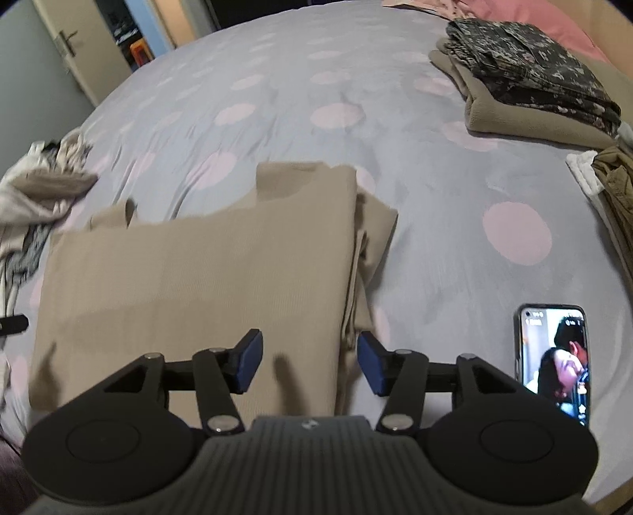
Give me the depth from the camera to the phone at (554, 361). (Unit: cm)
About 14.0 centimetres.
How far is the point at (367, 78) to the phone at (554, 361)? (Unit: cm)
About 45.7 centimetres.
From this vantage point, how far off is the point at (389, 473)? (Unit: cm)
About 4.1 centimetres.
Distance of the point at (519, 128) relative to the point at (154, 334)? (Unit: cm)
About 42.2 centimetres.
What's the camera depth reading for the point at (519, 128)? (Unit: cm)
About 25.2 centimetres.
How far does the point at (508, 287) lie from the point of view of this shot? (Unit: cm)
About 18.3 centimetres.
